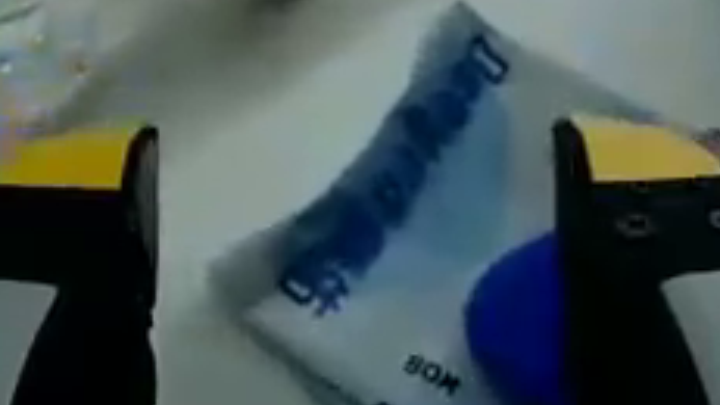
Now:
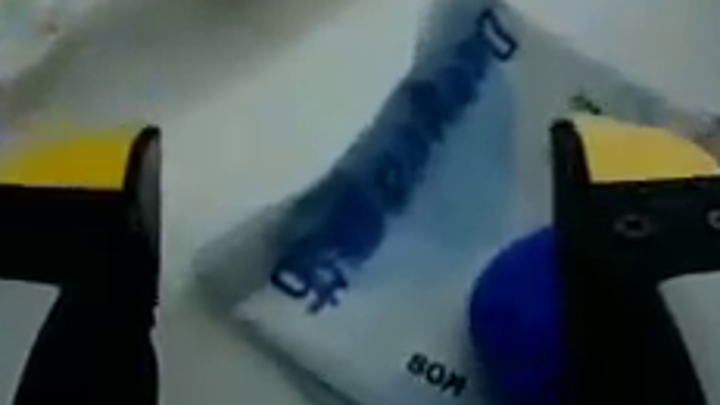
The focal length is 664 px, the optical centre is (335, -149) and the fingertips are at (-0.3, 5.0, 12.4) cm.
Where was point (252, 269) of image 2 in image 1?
[260, 278]
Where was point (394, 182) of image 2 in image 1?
[393, 197]
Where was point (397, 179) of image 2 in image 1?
[395, 195]
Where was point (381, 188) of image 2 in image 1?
[381, 203]
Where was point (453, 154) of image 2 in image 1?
[449, 172]
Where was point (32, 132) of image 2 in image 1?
[38, 142]
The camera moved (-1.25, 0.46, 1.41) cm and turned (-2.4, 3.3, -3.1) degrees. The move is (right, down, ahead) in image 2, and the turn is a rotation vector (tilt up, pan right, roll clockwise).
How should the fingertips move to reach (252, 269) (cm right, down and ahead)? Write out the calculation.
Match in image 1: (260, 278)
Lens distortion: too large to triangulate
Estimated depth: about 11.6 cm
Right of the camera: about -1.7 cm
Down from the camera: about 8.6 cm
Offset = (right, down, depth) - fingertips = (-1.7, 8.6, 11.6) - (-0.3, 5.0, 12.4) = (-1.4, 3.6, -0.8) cm
Between the fingers? no
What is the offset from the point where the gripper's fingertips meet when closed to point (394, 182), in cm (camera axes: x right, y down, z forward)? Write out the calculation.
Match in image 1: (393, 197)
Lens distortion: significant, but it mostly cancels in the depth
Corrected for the turn = (393, 197) rotated by (2.4, -3.3, 3.1) degrees = (336, 163)
Disparity in x = 336 - 394 = -58 px
Pixels from centre = 336 - 335 = 1 px
Depth = (focal length * move right - pixels from centre * move ahead) / disparity = (664 * (-1.25) - 1 * 1.41) / (-58) = (-830 - 1.41) / (-58) = -831.41 / (-58) = 14.3 cm
Right of the camera: about 1.4 cm
Down from the camera: about 7.8 cm
Offset = (right, down, depth) - fingertips = (1.4, 7.8, 14.3) - (-0.3, 5.0, 12.4) = (1.7, 2.8, 1.9) cm
Between the fingers? no
